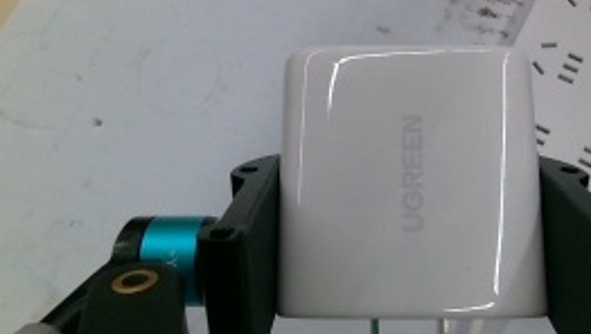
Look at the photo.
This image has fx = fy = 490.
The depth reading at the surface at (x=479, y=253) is 0.089 m.
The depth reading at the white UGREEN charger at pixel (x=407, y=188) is 0.093 m.
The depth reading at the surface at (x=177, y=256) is 0.085 m.
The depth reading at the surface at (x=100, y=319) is 0.067 m.
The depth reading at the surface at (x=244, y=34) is 0.299 m.
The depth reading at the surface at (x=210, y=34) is 0.303 m.
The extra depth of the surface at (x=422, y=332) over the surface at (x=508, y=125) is 0.143 m.
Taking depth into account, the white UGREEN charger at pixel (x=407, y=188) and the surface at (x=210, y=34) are 0.236 m apart.
